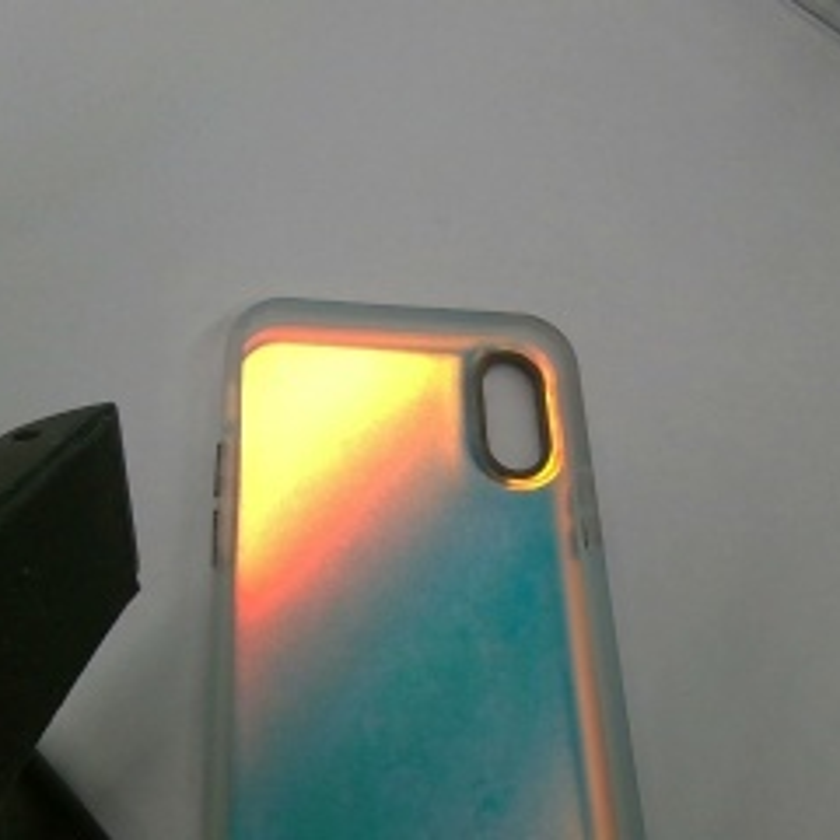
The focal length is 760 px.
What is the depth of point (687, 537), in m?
0.17
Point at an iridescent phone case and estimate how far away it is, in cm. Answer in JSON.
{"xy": [421, 715], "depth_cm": 14.0}
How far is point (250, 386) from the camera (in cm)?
15.8
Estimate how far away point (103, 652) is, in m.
0.13
